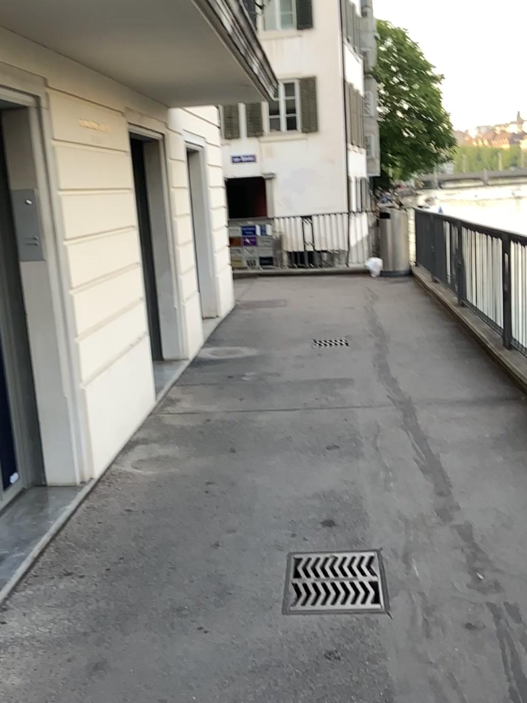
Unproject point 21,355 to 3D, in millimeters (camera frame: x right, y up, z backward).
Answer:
(-1336, -22, -4690)

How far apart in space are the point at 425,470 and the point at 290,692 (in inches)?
85.8

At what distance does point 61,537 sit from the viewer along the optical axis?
412 centimetres

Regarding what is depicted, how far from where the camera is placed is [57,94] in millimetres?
4610

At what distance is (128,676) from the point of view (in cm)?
290

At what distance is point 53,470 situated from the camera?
4788 millimetres

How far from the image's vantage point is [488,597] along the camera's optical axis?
3276 mm

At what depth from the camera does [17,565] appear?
12.5 feet

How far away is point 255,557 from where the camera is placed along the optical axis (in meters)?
3.80

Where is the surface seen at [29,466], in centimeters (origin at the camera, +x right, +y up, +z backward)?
(-130, -64, -472)

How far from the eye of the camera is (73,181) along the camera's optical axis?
16.1ft

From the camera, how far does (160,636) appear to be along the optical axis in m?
3.16

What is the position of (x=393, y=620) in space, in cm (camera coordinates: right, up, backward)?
(49, -101, -317)
